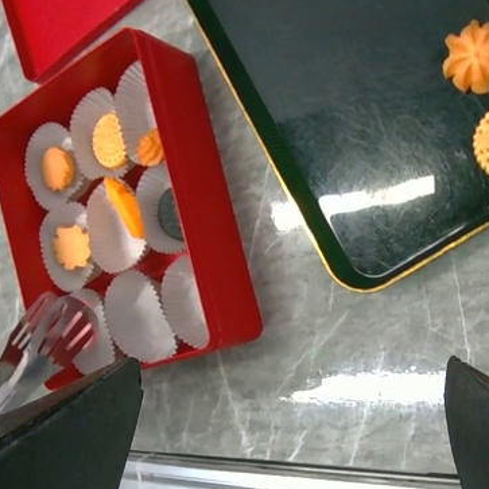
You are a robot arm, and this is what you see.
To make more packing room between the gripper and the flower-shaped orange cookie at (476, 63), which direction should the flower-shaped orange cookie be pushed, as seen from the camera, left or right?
Right
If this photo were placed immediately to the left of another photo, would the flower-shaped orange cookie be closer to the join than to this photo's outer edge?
Yes
